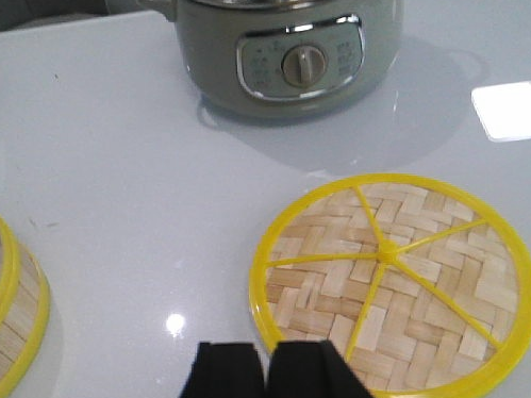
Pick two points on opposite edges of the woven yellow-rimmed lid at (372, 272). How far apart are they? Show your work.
True size ≈ 21.6 cm
Edges: (274, 222), (524, 352)
Apparent size = √((524 − 274)² + (352 − 222)²) = 282 px
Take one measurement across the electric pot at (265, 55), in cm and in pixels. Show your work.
True size ≈ 21.9 cm
Edges: (183, 57), (394, 57)
Apparent size = 394 − 183 = 211 px
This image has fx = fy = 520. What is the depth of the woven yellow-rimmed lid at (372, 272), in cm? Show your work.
Distance = focal length × true size ÷ apparent size = 520 × 21.6 ÷ 282 = 39.8 cm
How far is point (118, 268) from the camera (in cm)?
47.9
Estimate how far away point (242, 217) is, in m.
0.50
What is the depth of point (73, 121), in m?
0.62
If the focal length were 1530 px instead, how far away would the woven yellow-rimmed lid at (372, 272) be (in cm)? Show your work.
Distance = focal length × true size ÷ apparent size = 1530 × 21.6 ÷ 282 = 117.2 cm
